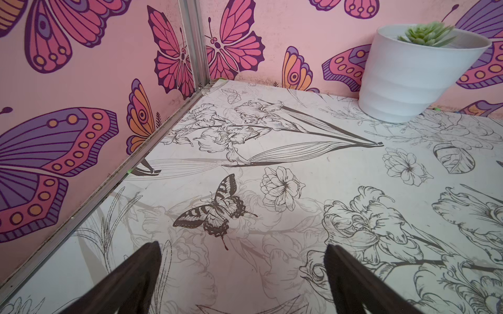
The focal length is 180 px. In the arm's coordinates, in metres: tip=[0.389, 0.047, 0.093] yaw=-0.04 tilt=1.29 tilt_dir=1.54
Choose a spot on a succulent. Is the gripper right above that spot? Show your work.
Succulent: pixel (427, 35)
Where the gripper would land: (244, 293)
Offset right in the image ≈ 0.259 m
Offset up in the image ≈ 0.253 m
Image right, in the arm's axes = (cos(yaw), sin(yaw)) = (cos(-0.04), sin(-0.04)) = (0.999, -0.040)
Image up, in the arm's axes = (-sin(yaw), cos(yaw)) = (0.040, 0.999)
Move = offset right × image right + offset up × image up = 0.259 × (0.999, -0.040) + 0.253 × (0.040, 0.999) = (0.269, 0.242) m
Target = tip + move = (0.389, 0.047) + (0.269, 0.242) = (0.658, 0.289) m
Length of the move = √(0.269² + 0.242²) = 0.362 m
Lined up (within 0.02 m)? 0.362 ≥ 0.02, so no
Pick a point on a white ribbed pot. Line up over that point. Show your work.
White ribbed pot: pixel (409, 73)
Where the gripper would land: (244, 293)
Offset right in the image ≈ 0.232 m
Offset up in the image ≈ 0.215 m
Image right, in the arm's axes = (cos(yaw), sin(yaw)) = (cos(-0.04), sin(-0.04)) = (0.999, -0.040)
Image up, in the arm's axes = (-sin(yaw), cos(yaw)) = (0.040, 0.999)
Move = offset right × image right + offset up × image up = 0.232 × (0.999, -0.040) + 0.215 × (0.040, 0.999) = (0.240, 0.206) m
Target = tip + move = (0.389, 0.047) + (0.240, 0.206) = (0.629, 0.253) m
Length of the move = √(0.240² + 0.206²) = 0.316 m
Already lined up (within 0.02 m)? 0.316 ≥ 0.02, so no
